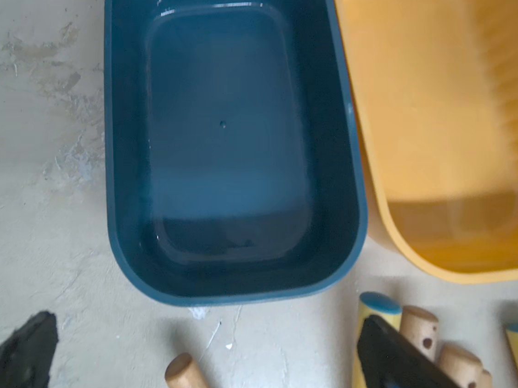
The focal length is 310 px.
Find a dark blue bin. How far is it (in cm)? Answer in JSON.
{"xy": [237, 204], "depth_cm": 25.3}
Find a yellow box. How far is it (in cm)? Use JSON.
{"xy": [500, 174], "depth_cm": 25.4}
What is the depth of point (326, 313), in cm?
24.0
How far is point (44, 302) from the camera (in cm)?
24.9
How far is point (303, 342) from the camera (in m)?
0.237
